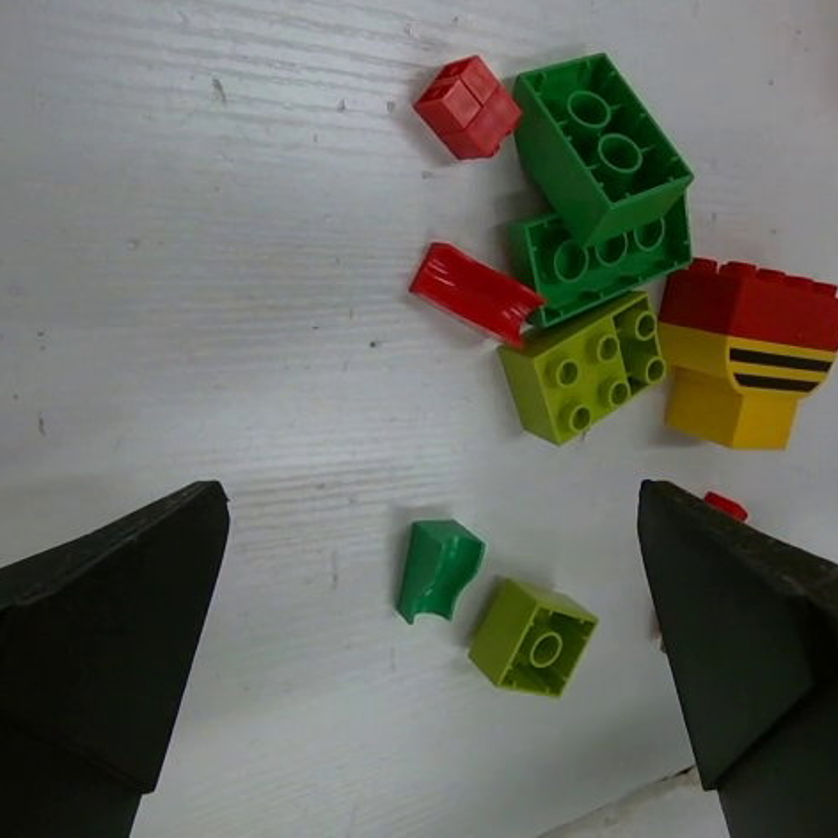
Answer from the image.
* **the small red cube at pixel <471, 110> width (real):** 1.0 in
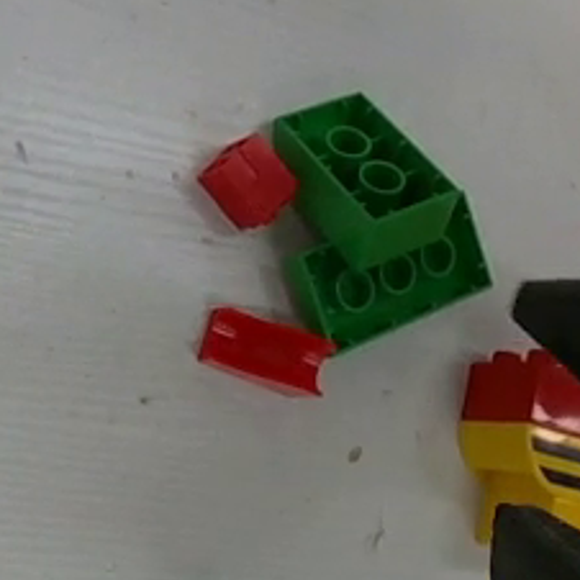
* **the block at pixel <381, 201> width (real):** 1.5 in
